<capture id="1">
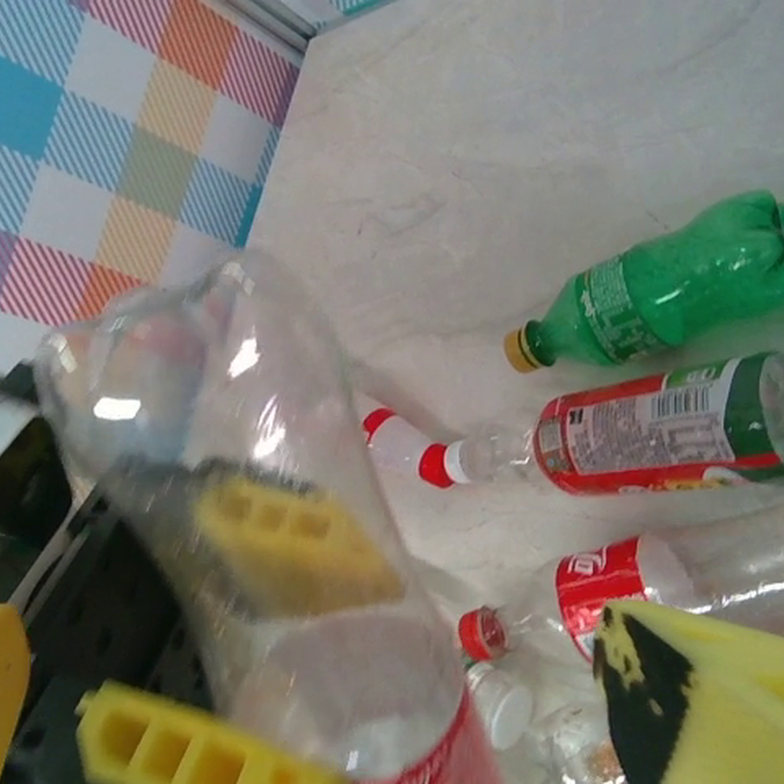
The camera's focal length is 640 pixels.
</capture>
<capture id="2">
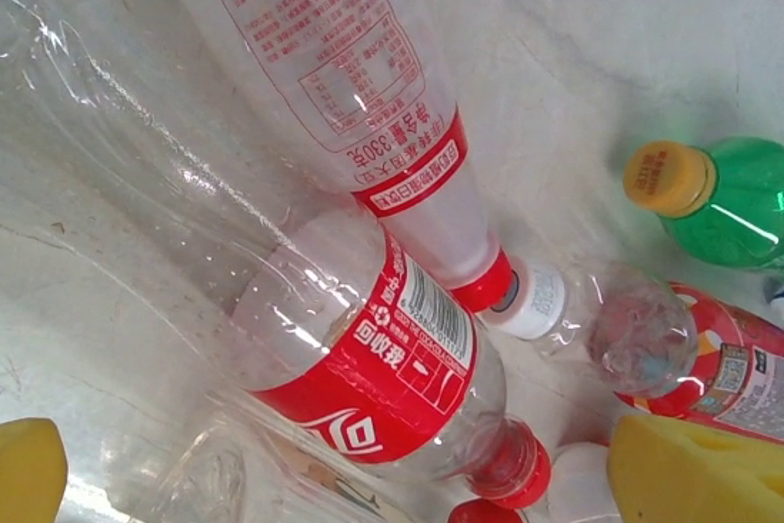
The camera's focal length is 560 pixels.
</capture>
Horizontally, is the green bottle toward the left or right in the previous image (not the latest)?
right
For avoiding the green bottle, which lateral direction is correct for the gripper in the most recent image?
left
